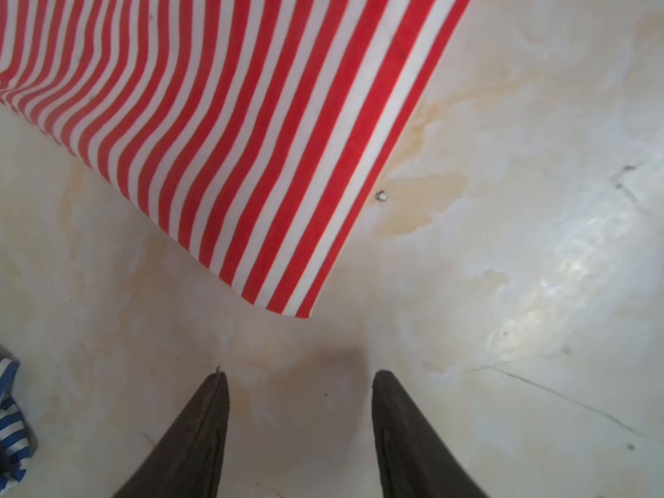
Operator: The striped cloth at (227, 75) — how much sideways and how much up or down to line up?
A. 0.02 m to the right, then 0.08 m up
B. 0.02 m to the left, then 0.08 m up
C. 0.02 m to the left, then 0.08 m down
D. 0.02 m to the right, then 0.08 m down
Robot: B
Operator: What is the depth gap between the gripper fingertips and the striped cloth at (227, 75), along the approach direction only?
A. 0.25 m
B. 0.12 m
C. 0.03 m
D. 0.06 m
Robot: D
